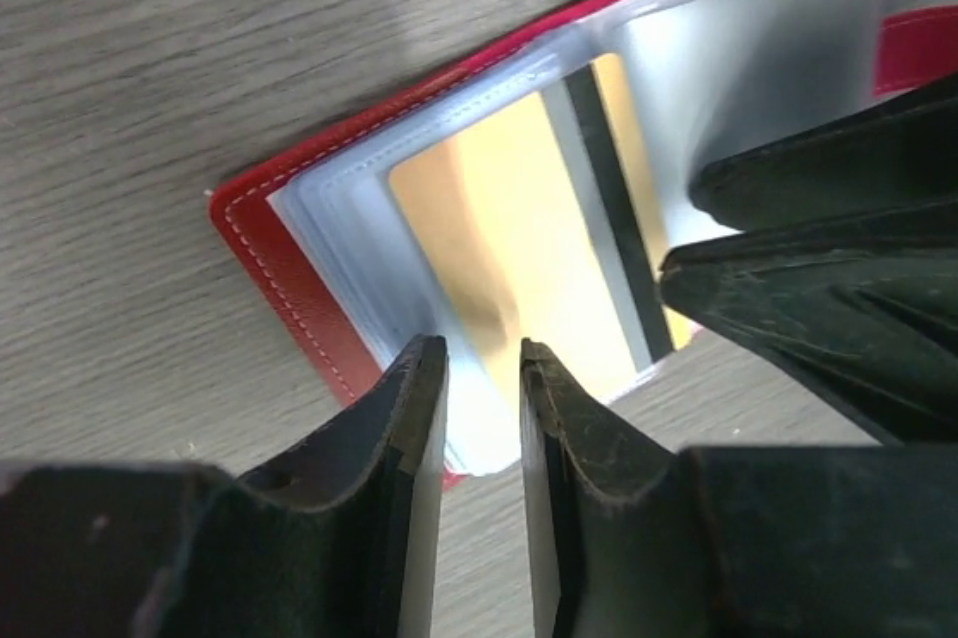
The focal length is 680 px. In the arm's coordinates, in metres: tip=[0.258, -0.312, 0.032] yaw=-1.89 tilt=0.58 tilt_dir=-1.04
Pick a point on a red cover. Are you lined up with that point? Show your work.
Red cover: at (929, 43)
Spot straight below the gripper: (465, 336)
Gap right in the image ≈ 0.123 m
Gap up in the image ≈ 0.060 m
Image right, in the arm's axes = (cos(yaw), sin(yaw)) = (cos(-1.89), sin(-1.89)) = (-0.314, -0.949)
Image up, in the arm's axes = (-sin(yaw), cos(yaw)) = (0.949, -0.314)
Move = gap right × image right + gap up × image up = 0.123 × (-0.314, -0.949) + 0.060 × (0.949, -0.314) = (0.018, -0.136) m
Goal = tip + move = (0.258, -0.312) + (0.018, -0.136) = (0.276, -0.448) m
Length of the move = √(0.018² + (-0.136)²) = 0.137 m
Lined up (within 0.02 m)? 0.137 ≥ 0.02, so no
